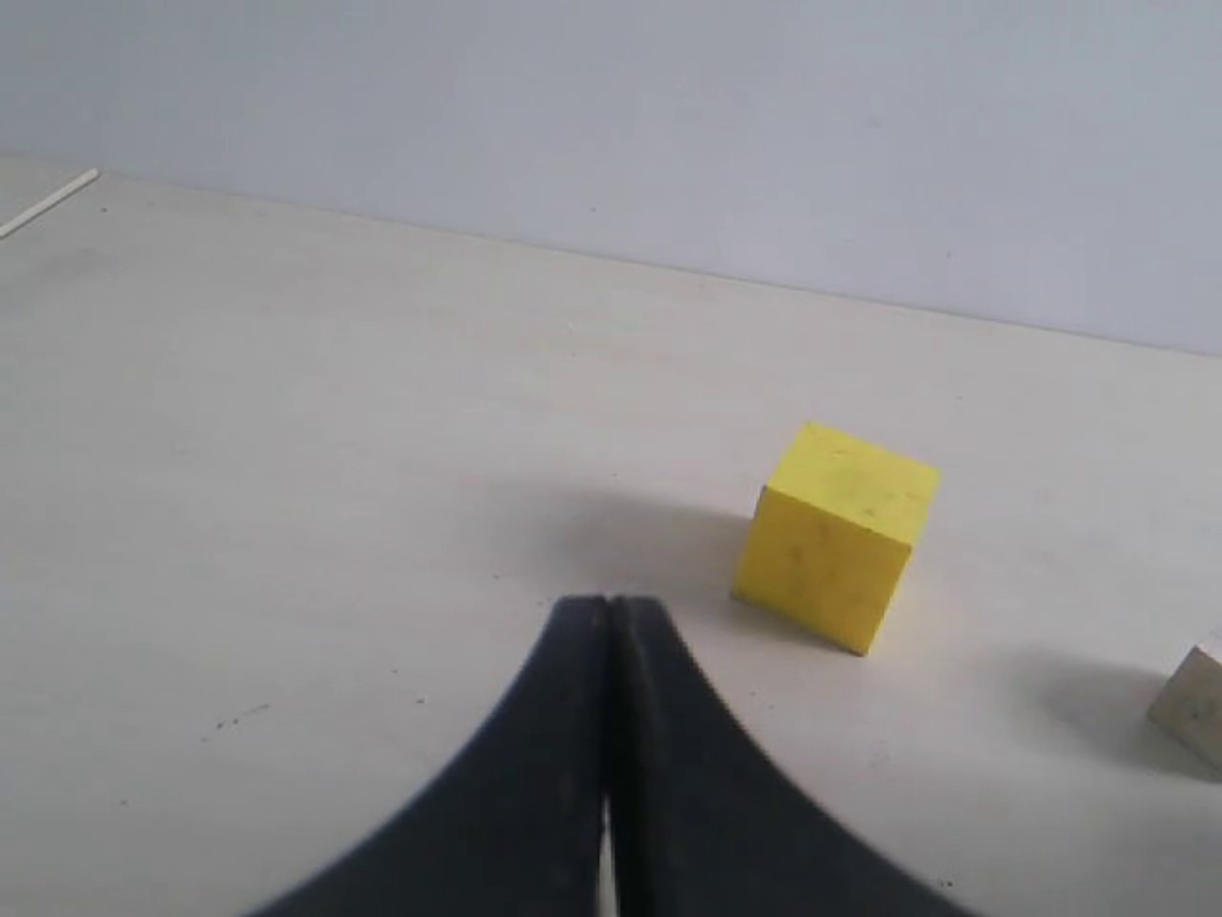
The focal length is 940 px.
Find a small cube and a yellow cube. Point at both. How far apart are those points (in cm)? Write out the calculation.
Small cube: pixel (1186, 707), depth ≈ 36.9 cm
Yellow cube: pixel (842, 511), depth ≈ 36.1 cm
Offset in the image plane ≈ 15.5 cm
Depth offset = 36.9 - 36.1 = 0.8 cm
Distance = sqrt(offset in the image plane^2 + depth offset^2) = sqrt(15.5^2 + 0.8^2) = 15.5 cm
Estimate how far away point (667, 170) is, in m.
0.642
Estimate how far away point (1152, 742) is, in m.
0.372
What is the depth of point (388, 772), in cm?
30.8
